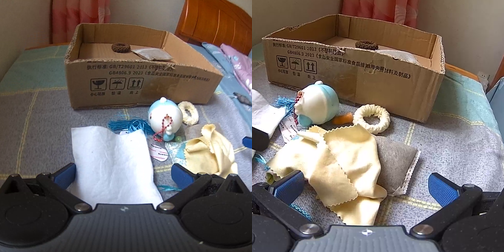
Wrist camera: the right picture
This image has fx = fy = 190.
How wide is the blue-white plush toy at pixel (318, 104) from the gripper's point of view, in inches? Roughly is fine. Probably around 2 in.
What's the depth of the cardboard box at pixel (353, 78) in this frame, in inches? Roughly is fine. I'd estimate 9 in.
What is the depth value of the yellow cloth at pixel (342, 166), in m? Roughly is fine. Close to 0.14 m.
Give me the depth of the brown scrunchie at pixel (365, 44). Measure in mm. Roughly 368 mm.
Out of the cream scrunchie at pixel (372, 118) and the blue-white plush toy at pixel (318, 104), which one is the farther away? Probably the cream scrunchie.
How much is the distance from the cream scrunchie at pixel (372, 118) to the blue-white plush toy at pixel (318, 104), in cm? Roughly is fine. Around 8 cm.
